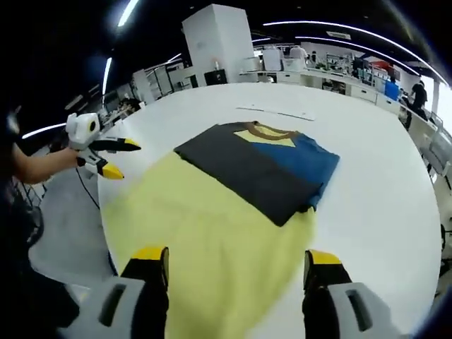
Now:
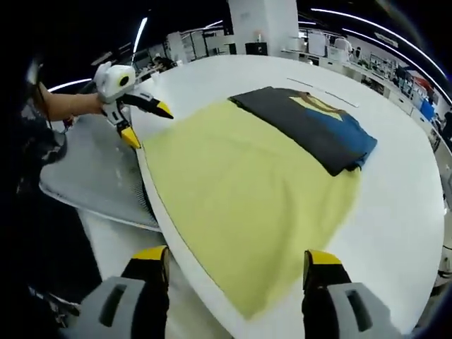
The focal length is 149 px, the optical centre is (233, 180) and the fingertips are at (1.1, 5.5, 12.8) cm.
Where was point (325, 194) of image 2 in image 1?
[269, 252]
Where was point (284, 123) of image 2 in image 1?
[225, 171]
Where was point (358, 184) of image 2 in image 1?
[311, 229]
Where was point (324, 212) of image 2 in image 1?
[267, 274]
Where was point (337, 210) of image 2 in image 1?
[284, 268]
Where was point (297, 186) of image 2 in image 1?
[236, 249]
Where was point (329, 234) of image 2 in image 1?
[273, 298]
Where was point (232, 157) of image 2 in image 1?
[172, 224]
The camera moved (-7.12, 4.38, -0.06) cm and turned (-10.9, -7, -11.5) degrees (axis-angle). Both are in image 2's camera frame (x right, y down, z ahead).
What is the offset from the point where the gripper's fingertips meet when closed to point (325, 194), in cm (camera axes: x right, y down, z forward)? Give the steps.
Same point in image 1: (269, 252)
Lens distortion: too large to triangulate
Estimated depth: about 16.3 cm
Right of the camera: about 11.5 cm
Down from the camera: about 1.7 cm
From the fingertips = (right, down, depth) - fingertips = (11.5, 1.7, 16.3) - (1.1, 5.5, 12.8) = (10.4, -3.8, 3.5) cm
Between the fingers? no
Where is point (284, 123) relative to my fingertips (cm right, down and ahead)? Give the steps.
Same point in image 1: (225, 171)
Lens distortion: too large to triangulate
Estimated depth: about 25.5 cm
Right of the camera: about 9.6 cm
Down from the camera: about -10.7 cm
From the fingertips = (right, down, depth) - fingertips = (9.6, -10.7, 25.5) - (1.1, 5.5, 12.8) = (8.5, -16.2, 12.7) cm
Between the fingers? no
